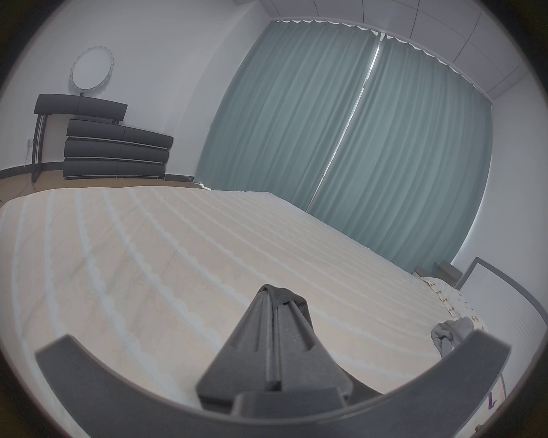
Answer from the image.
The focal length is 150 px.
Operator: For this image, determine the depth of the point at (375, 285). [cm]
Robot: 45.0cm, roughly.
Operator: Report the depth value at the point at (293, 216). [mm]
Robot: Roughly 828mm.
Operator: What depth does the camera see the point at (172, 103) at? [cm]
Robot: 129.9cm, roughly.
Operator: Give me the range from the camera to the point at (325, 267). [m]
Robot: Maybe 0.432m.
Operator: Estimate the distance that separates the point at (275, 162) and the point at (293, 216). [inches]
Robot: 34.4in
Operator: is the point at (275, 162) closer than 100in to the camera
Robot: Yes.
